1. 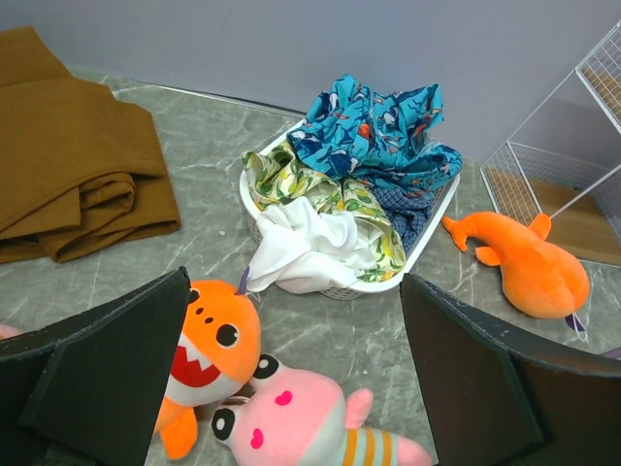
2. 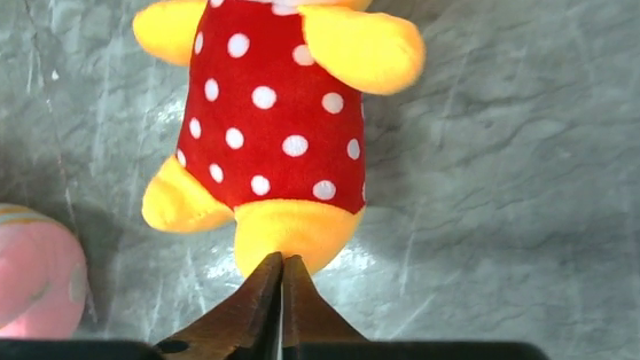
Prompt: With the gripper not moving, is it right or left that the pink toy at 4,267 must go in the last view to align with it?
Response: Right

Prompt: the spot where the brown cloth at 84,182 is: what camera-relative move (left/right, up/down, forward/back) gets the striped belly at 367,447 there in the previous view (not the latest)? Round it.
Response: Left: 30cm, up: 26cm and forward: 6cm

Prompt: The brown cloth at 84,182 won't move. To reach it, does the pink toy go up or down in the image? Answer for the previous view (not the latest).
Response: Up

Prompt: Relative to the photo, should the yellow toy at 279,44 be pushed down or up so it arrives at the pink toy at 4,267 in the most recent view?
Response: Down

